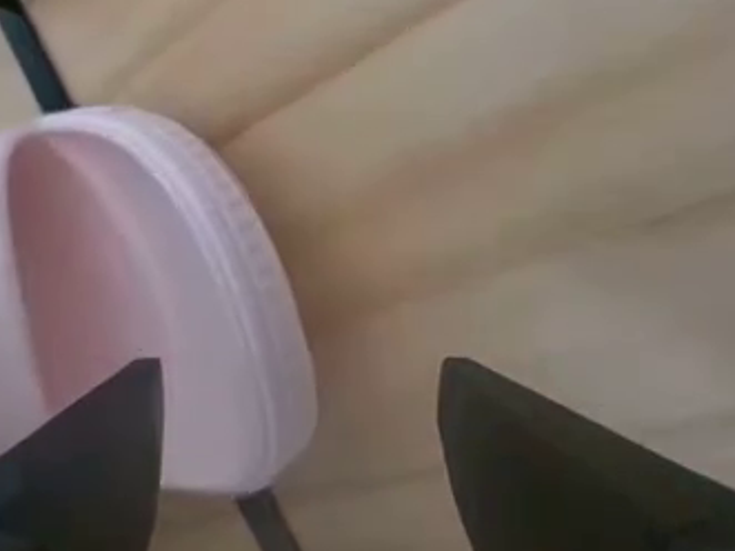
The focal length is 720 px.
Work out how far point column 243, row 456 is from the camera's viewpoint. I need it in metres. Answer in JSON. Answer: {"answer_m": 0.156}
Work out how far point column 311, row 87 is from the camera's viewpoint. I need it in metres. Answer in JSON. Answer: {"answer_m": 0.154}
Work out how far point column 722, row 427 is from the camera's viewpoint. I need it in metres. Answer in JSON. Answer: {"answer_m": 0.131}
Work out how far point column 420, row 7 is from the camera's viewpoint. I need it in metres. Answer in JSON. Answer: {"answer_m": 0.138}
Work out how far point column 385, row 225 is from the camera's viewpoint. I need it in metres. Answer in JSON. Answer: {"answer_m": 0.153}
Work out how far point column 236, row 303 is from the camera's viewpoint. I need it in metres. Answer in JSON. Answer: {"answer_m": 0.146}
